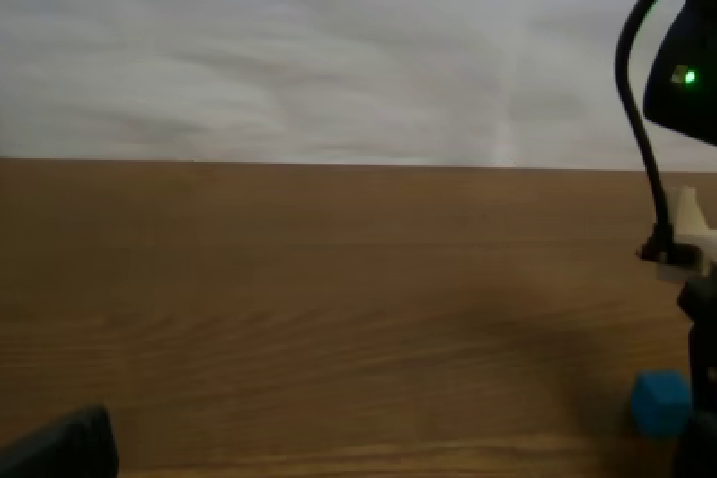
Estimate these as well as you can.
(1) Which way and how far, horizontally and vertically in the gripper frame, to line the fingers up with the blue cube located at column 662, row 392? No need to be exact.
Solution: Right 146 millimeters, down 160 millimeters.
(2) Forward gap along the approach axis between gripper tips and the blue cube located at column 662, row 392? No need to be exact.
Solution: 198 millimeters.
